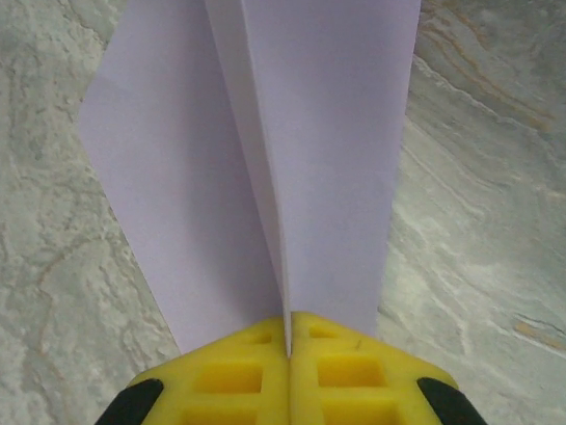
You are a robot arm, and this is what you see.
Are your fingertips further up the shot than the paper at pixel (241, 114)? no
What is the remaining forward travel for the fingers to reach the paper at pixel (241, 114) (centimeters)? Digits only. 4.5
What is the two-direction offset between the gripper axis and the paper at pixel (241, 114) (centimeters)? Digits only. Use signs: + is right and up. -1.4, 4.0
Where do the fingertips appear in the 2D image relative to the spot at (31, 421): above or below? above
